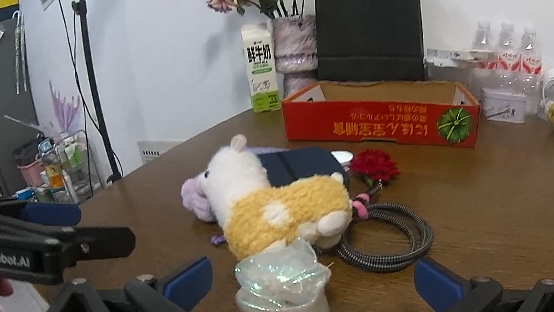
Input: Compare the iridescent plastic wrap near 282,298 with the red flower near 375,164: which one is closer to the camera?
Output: The iridescent plastic wrap.
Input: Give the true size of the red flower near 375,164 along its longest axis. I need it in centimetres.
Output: About 5.5 cm.
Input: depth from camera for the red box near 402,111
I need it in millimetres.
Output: About 454 mm.
